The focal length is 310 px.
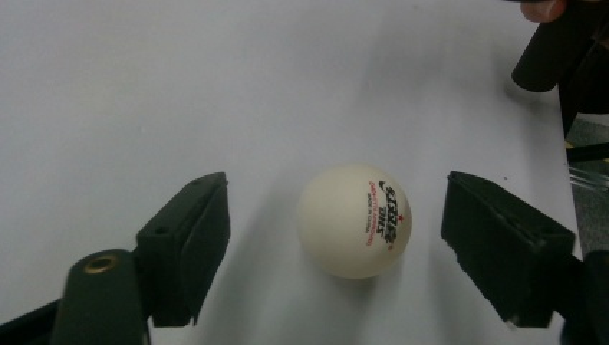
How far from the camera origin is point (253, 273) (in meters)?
0.119

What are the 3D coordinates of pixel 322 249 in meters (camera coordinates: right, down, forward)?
(0.006, 0.024, 0.100)

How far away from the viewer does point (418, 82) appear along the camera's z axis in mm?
200

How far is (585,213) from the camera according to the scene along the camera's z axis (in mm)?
807

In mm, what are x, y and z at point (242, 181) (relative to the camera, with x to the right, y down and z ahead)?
(-28, 4, 141)

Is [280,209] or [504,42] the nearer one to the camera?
[280,209]

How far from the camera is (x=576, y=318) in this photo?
63 mm

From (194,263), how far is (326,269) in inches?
1.95

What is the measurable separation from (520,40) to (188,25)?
25.5cm

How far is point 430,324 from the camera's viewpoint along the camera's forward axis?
0.116m

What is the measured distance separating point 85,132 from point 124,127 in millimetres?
17

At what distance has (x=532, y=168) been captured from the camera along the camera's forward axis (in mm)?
170

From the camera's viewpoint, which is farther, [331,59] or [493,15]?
[493,15]

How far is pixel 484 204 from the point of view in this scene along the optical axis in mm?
79

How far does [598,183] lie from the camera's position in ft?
2.820

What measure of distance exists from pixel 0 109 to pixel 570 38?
293mm

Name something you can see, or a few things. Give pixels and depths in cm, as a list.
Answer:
- white ping-pong ball [354,220]: 9.4 cm
